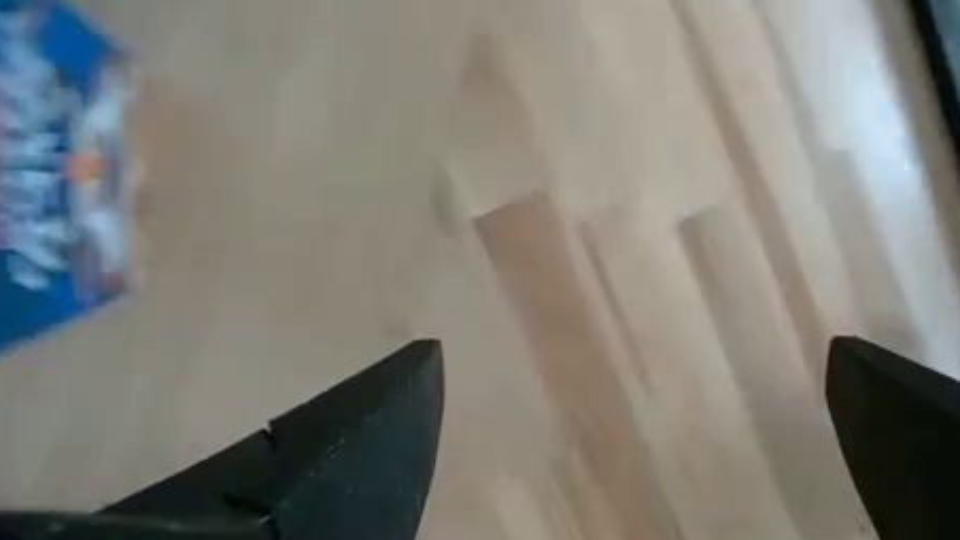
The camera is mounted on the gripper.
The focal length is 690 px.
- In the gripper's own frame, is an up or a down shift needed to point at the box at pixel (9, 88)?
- up
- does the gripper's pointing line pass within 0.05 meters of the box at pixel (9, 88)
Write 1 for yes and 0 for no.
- 0
